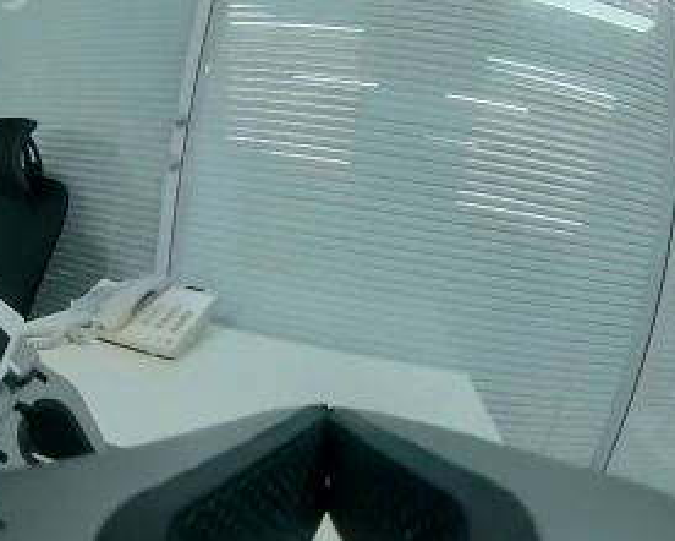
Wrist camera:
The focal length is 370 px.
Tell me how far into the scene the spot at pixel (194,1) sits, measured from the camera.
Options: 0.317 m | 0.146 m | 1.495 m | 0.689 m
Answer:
0.689 m
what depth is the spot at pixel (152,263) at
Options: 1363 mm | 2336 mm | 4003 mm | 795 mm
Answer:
795 mm
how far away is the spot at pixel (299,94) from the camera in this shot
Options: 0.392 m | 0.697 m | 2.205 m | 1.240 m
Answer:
0.697 m
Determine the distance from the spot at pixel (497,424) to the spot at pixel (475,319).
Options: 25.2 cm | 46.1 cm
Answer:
25.2 cm
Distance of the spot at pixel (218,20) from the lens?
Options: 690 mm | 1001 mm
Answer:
690 mm
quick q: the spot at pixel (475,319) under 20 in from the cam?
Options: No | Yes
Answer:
No
